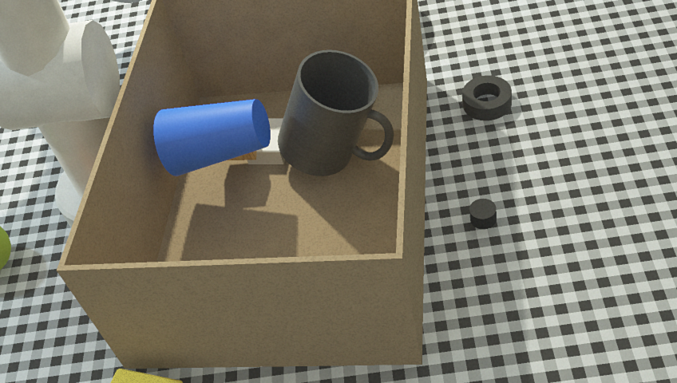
Q1. From the viewpoint of this shot, is the mug near 322,128 under 230 centimeters away?
A1. Yes.

Q2. Which one's nearer, the surface at 352,189 or the surface at 356,341?
A2. surface at 356,341

Q3. does the surface at 370,344 sit further than 43 centimeters away from the lens
A3. Yes.

